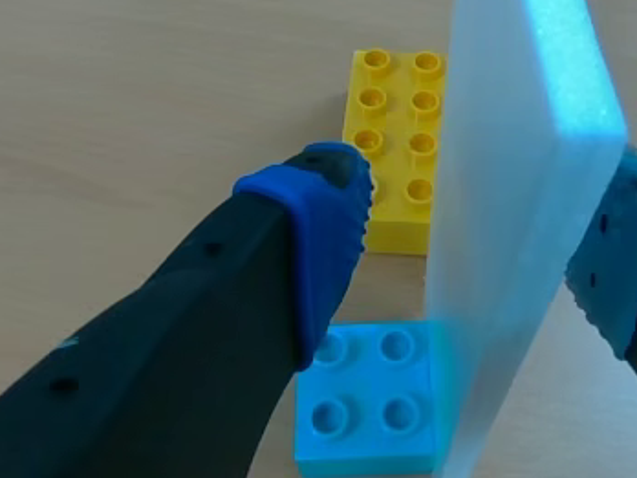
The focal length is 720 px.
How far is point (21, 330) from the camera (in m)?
0.19
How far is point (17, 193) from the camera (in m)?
0.21
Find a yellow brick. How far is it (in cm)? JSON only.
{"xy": [394, 88], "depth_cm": 21.4}
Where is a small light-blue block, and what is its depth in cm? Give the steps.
Position in the image: (361, 396)
Opposite edges: (358, 325), (365, 475)
Apparent size = √((365 − 358)² + (475 − 325)²) = 150 px
True size ≈ 3.3 cm
Distance from the camera = focal length × true size / apparent size = 720 × 3.3 / 150 = 15.8 cm
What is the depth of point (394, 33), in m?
0.25
